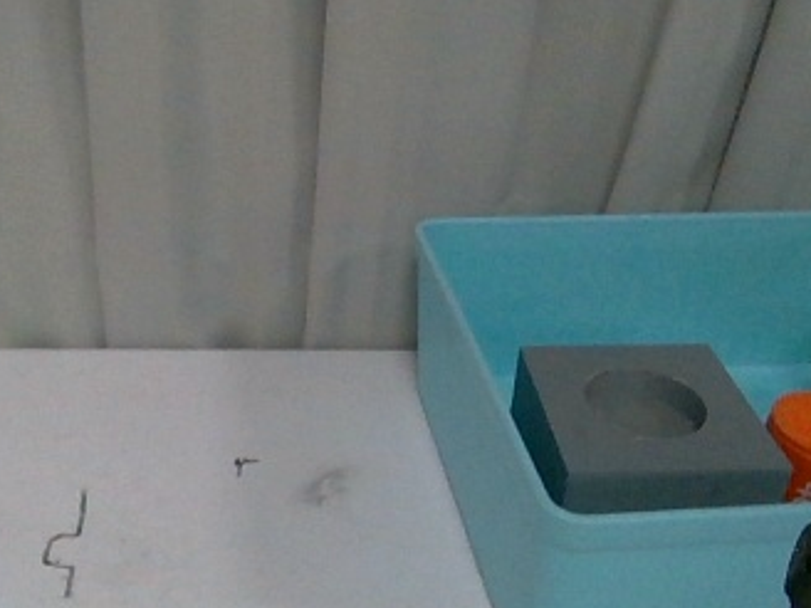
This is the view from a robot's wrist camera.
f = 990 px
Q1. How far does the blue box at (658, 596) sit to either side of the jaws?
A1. Close to 13.0 centimeters right.

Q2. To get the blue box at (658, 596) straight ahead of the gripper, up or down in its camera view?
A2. It has to go down to point at the blue box at (658, 596).

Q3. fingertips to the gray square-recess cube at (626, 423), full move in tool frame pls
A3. The hand-frame displacement from the fingertips to the gray square-recess cube at (626, 423) is 14.4 centimeters right, 18.2 centimeters down and 27.2 centimeters forward.

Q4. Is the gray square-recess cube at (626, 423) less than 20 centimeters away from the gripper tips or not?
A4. nope

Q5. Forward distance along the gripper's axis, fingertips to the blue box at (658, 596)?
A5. Roughly 18.2 centimeters.

